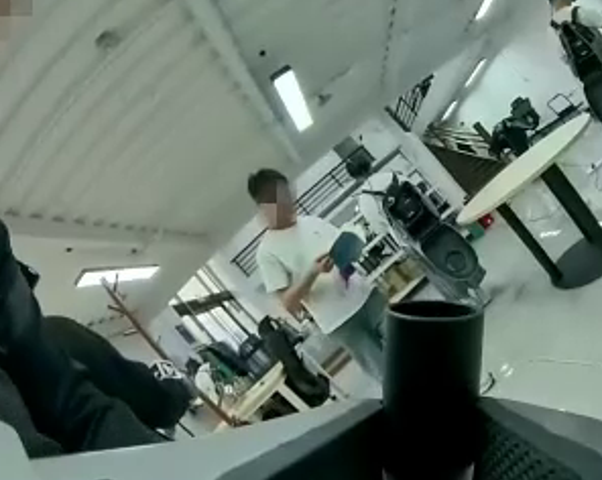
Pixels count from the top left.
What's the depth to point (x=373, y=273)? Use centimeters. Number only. 459.8
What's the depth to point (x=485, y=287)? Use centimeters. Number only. 241.5
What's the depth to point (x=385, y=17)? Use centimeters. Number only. 321.6
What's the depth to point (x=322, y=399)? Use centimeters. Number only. 252.7
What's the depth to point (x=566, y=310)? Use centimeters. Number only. 121.1
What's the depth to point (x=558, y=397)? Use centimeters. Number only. 86.4
